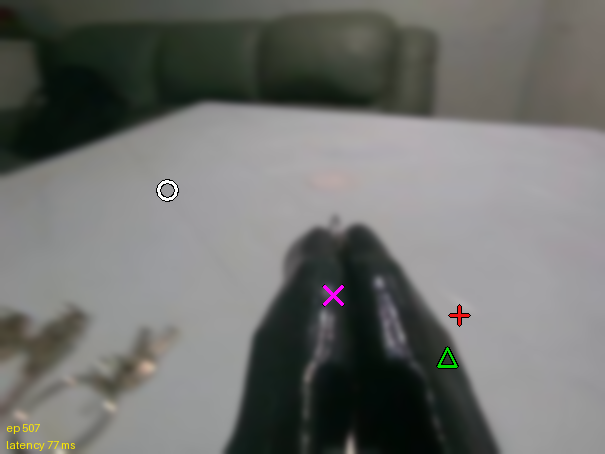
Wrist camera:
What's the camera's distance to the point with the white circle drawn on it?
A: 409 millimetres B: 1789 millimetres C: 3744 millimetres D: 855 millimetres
A
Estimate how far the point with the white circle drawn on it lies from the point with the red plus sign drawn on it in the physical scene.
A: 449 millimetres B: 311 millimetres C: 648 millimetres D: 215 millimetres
B
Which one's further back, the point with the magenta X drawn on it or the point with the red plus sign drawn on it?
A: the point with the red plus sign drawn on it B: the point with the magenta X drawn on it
A
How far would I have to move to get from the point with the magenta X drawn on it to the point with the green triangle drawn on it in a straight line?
21 millimetres
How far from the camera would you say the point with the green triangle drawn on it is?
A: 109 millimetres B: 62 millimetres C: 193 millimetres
B
